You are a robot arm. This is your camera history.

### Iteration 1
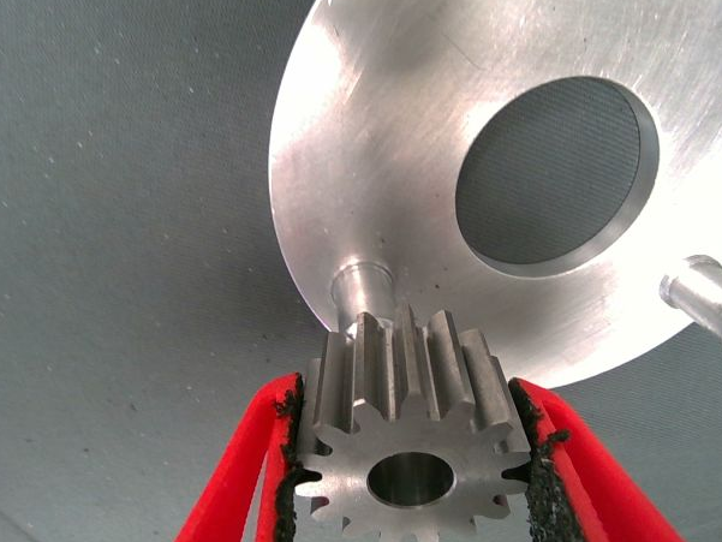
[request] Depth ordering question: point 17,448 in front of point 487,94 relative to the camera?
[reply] no
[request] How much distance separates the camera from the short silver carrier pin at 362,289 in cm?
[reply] I'd say 10.8 centimeters.

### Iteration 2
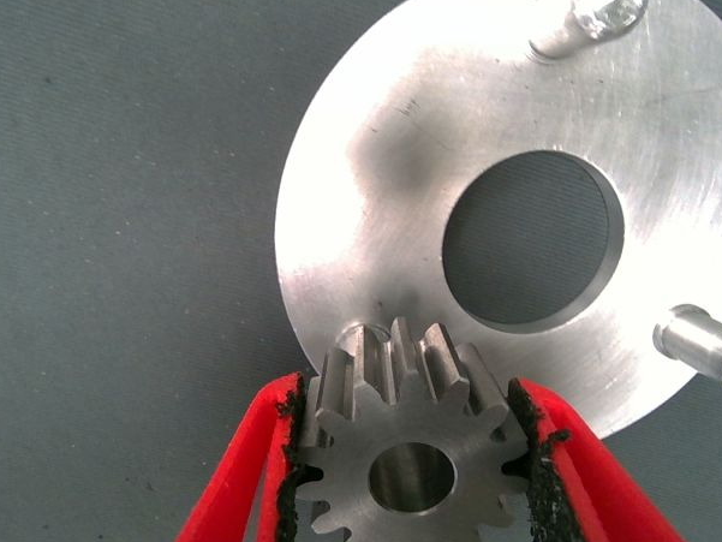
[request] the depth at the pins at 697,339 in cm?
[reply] Around 11.9 centimeters.
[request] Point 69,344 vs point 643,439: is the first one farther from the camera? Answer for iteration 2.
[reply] no
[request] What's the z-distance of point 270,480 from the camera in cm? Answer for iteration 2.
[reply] Approximately 6.8 centimeters.
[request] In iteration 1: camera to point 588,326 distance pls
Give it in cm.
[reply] Approximately 13.4 centimeters.
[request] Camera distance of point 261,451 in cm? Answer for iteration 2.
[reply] 7.3 centimeters or so.
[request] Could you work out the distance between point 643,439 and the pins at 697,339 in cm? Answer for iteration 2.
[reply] 4.9 centimeters or so.
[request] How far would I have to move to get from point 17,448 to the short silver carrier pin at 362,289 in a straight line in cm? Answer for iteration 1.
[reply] Somewhere around 12.7 centimeters.
